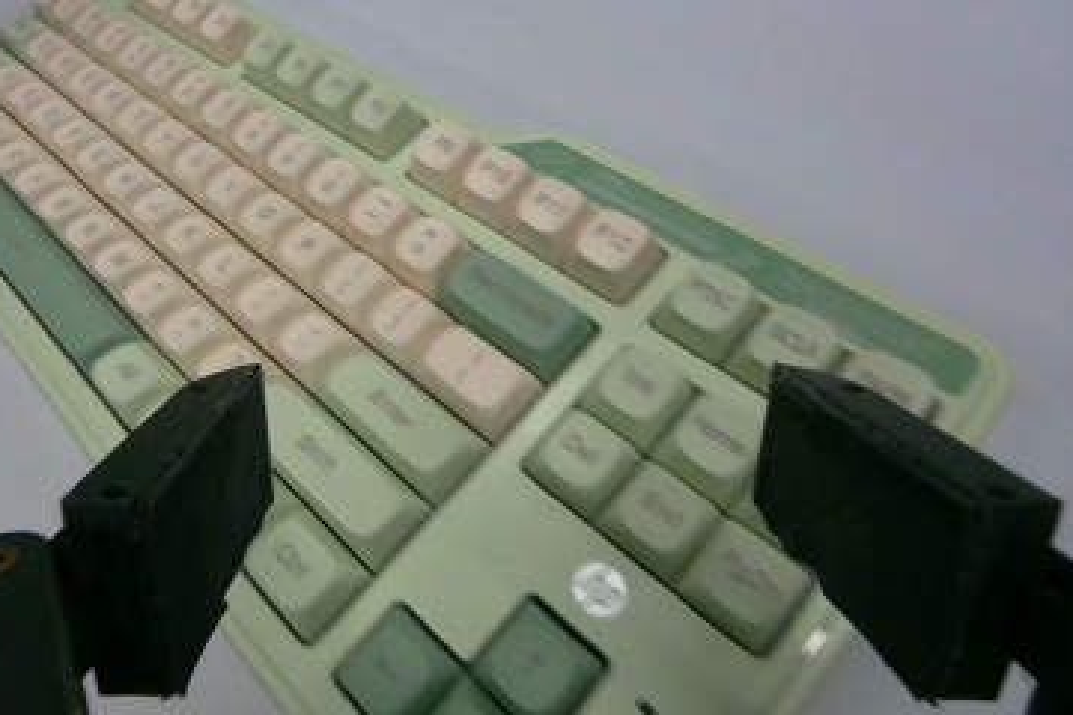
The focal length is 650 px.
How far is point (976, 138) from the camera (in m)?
0.205
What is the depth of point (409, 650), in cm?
12.1
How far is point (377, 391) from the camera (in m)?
0.148
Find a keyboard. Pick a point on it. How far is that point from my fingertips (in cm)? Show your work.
Where the fingertips would meet: pixel (506, 395), depth: about 11.2 cm
Keyboard: pixel (204, 204), depth: about 19.6 cm
Ahead = object depth - fingertip depth = 19.6 - 11.2 = 8.4 cm
Right of the fingertips: about -8.5 cm
Down from the fingertips: about -5.3 cm
Straight-line distance = sqrt(ahead^2 + right^2 + down^2) = sqrt(8.4^2 + (-8.5)^2 + (-5.3)^2) = 13.1 cm
